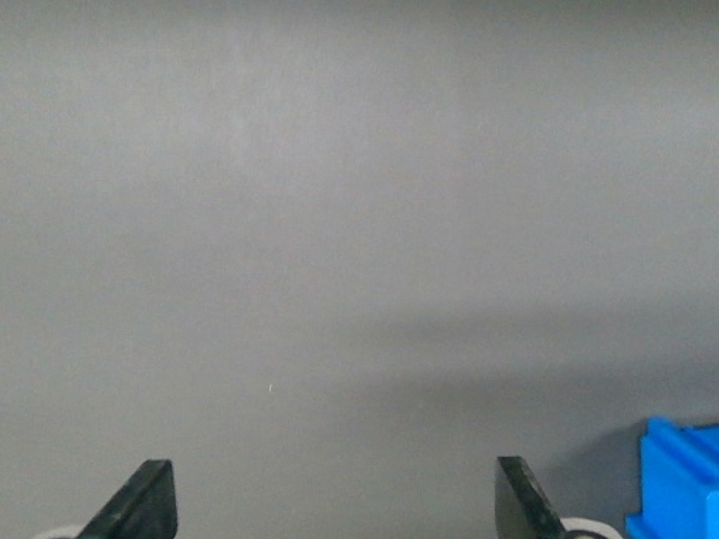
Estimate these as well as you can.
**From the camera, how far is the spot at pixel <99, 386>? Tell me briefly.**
The depth is 22.4 in.

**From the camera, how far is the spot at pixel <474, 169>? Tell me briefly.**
The depth is 21.4 in.

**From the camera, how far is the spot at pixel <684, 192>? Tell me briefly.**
The depth is 21.6 in.

